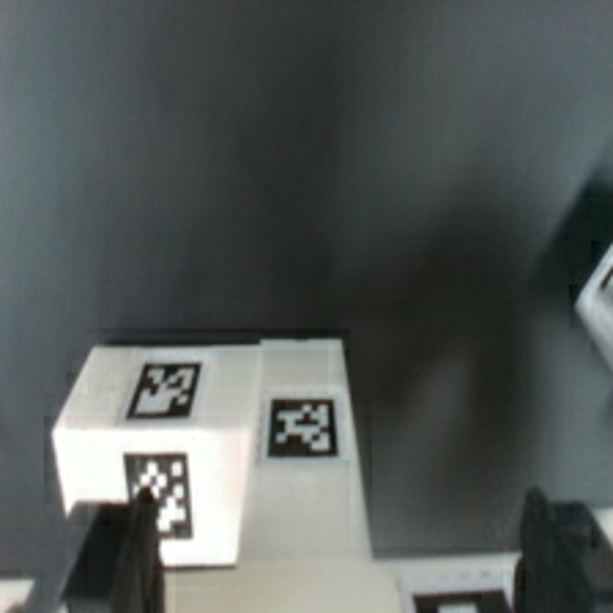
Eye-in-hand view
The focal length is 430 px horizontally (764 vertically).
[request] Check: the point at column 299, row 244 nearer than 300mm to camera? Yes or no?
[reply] yes
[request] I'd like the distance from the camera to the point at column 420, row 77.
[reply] 146mm
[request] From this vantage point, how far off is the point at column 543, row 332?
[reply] 165mm
